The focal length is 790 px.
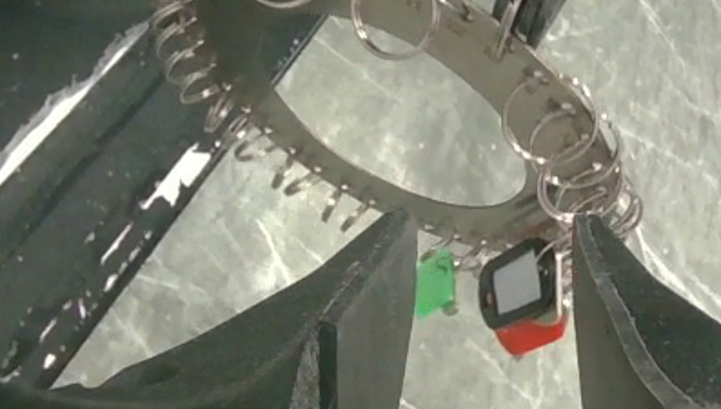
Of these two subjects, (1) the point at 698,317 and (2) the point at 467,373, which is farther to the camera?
(2) the point at 467,373

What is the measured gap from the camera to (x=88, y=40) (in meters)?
0.394

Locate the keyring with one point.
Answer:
(280, 95)

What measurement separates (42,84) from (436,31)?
0.852ft

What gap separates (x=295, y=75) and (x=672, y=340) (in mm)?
360

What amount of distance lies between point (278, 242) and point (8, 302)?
0.112 metres

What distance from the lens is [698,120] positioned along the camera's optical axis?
0.506 m

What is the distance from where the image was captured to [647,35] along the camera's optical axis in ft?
1.694

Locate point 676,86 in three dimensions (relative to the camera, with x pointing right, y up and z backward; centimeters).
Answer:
(21.6, 8.0, -50.9)

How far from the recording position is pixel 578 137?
0.183m

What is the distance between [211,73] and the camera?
20.9cm

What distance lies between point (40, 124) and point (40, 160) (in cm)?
1.7

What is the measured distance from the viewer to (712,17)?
54.3cm

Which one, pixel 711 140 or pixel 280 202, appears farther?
pixel 711 140

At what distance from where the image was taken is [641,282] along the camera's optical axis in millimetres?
103

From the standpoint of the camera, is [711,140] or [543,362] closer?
[543,362]

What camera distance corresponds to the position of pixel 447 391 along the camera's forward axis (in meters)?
0.397

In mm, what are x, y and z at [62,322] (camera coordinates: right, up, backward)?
(-119, -47, -359)
